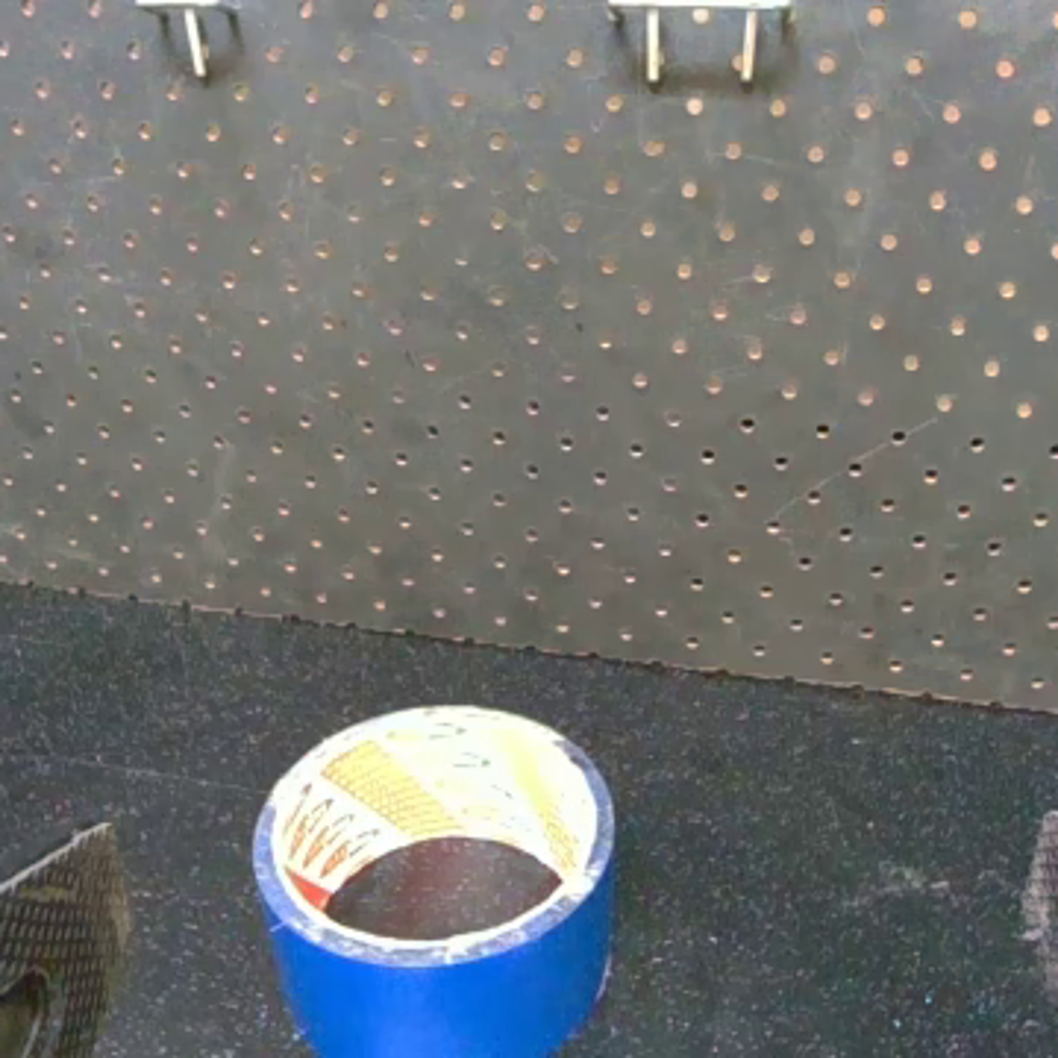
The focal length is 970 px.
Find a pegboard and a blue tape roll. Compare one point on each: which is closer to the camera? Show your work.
Pegboard: pixel (941, 368), depth ~ 31.8 cm
Blue tape roll: pixel (483, 994), depth ~ 22.4 cm
Compare the depths: 22.4 < 31.8
Closer to the camera: blue tape roll
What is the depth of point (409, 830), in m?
0.300
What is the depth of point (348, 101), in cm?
32.0
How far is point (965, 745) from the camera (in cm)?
34.7
